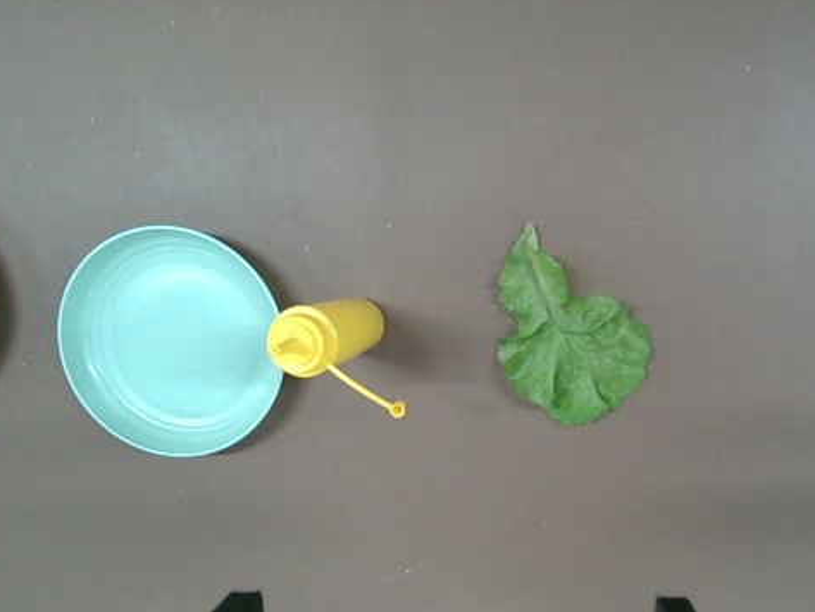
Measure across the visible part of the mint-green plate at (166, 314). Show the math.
Actual size ≈ 19.8 cm
Edge pixels: (159, 225), (177, 456)
Apparent size = sqrt((177 - 159)^2 + (456 - 225)^2) = 232 px
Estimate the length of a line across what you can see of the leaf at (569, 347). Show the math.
Actual size ≈ 14.4 cm
Edge pixels: (499, 284), (625, 397)
Apparent size = sqrt((625 - 499)^2 + (397 - 284)^2) = 169 px
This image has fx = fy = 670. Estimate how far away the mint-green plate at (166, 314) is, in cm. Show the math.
Depth = focal length * actual size / apparent size = 670 * 19.8 / 232 = 57.2 cm
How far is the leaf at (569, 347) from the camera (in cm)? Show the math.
Depth = focal length * actual size / apparent size = 670 * 14.4 / 169 = 57.1 cm
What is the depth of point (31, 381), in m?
0.60
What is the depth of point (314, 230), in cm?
56.6
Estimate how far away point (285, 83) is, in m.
0.55
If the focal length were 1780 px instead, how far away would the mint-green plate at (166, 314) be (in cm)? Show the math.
Depth = focal length * actual size / apparent size = 1780 * 19.8 / 232 = 151.9 cm
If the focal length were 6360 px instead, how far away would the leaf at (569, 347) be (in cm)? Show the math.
Depth = focal length * actual size / apparent size = 6360 * 14.4 / 169 = 541.9 cm
